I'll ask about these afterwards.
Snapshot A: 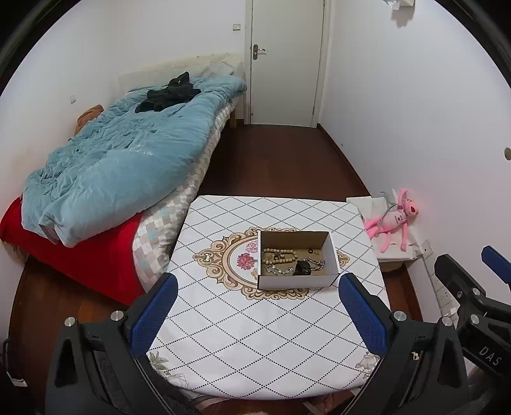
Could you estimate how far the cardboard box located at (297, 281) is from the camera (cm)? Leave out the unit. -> 39.9
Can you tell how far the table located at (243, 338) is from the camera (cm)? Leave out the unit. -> 34.7
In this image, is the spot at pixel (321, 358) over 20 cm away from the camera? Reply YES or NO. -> YES.
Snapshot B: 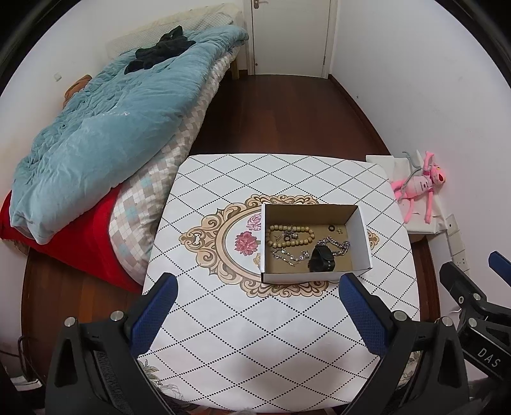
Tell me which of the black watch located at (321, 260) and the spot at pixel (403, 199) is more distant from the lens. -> spot at pixel (403, 199)
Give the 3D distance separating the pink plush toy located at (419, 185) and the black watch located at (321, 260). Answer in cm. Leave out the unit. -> 75.0
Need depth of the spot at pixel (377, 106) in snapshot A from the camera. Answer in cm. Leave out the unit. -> 100.1
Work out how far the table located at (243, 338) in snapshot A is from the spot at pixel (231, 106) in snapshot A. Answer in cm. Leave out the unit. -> 169.2
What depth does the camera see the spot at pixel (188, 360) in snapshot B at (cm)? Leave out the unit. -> 25.7
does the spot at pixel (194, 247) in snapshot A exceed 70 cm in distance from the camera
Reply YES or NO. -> NO.
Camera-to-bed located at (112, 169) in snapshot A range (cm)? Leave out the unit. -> 45.3
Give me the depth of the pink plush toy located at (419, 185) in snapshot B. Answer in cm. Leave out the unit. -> 64.6
